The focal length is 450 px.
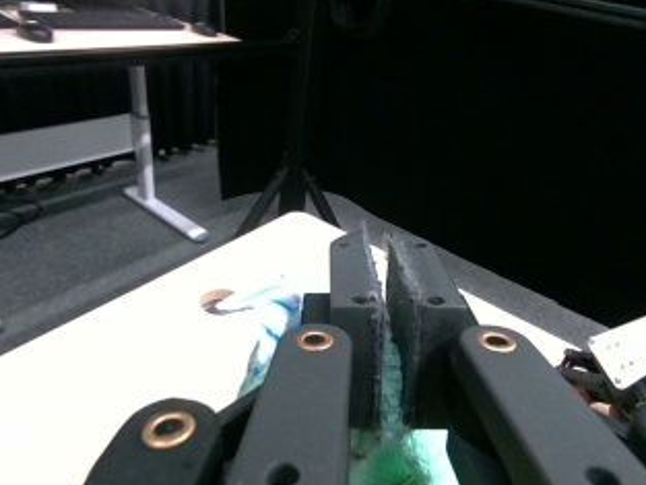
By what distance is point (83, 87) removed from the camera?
67.90 inches

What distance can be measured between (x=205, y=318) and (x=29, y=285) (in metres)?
1.259

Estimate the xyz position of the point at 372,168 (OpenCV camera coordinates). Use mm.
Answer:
(175, -260, 1564)

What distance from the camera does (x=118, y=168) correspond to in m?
2.230

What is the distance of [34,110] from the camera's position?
1643 mm

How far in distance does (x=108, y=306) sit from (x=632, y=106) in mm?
1134

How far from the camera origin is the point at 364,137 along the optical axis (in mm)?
1543

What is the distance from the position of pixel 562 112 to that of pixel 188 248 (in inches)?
52.72

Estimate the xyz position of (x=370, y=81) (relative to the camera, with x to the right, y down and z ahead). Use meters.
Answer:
(0.156, -0.524, 1.452)

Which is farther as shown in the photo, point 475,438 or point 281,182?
point 281,182

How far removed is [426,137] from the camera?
1.378 metres

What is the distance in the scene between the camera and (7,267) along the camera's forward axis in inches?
60.55

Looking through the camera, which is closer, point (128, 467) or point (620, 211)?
point (128, 467)

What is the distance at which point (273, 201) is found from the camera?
6.270ft

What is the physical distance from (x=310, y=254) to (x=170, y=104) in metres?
1.919

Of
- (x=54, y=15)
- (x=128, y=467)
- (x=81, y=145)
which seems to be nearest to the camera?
(x=128, y=467)

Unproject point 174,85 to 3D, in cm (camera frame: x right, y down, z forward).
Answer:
(-73.2, -77.5, 223.1)

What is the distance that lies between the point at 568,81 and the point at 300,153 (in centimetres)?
93.8

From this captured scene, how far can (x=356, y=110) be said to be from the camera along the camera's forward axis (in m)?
1.534

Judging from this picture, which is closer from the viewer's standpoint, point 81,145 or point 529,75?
point 529,75

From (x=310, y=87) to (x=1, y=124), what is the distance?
1.095 metres

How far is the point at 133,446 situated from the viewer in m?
0.054

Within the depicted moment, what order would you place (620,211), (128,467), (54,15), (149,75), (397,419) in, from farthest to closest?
(149,75) → (54,15) → (620,211) → (397,419) → (128,467)
